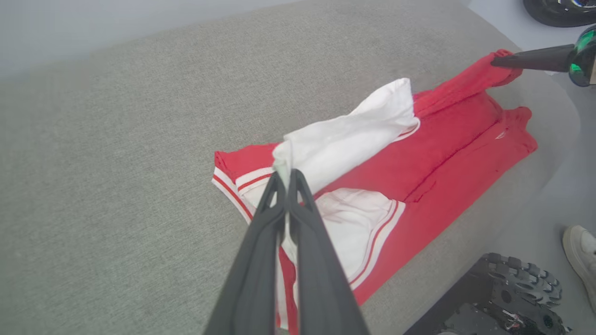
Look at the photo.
Could you estimate how far the sleeve at (353, 136) is from the camera? Roughly is fine.
~13 cm
Could you estimate how far pixel (226, 83) is from the camera? Roughly is fine.
~31 cm
Could you estimate how far pixel (90, 299) is from the camera? Roughly is fine.
~18 cm
Could you estimate how far pixel (429, 292) is from the camera? Roughly is fine.
~25 cm
Could you estimate how far pixel (538, 100) is from the camera? Roughly is fine.
~40 cm
Could you estimate how far pixel (448, 185) is from the camera? Roughly is fine.
~28 cm
Tell me how far into the scene pixel (396, 226) sits, measured from the camera. Roughly is fine.
~24 cm
